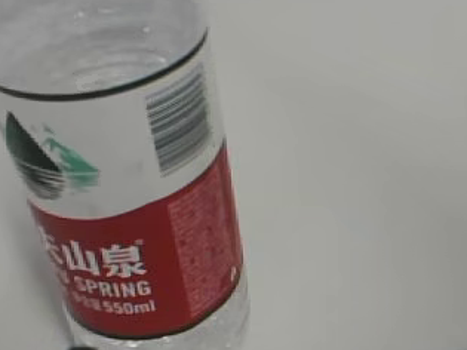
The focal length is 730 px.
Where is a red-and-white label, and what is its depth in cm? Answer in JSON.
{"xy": [123, 171], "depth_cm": 18.3}
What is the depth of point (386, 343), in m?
0.25
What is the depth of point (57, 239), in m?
0.20
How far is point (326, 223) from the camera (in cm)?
30.8
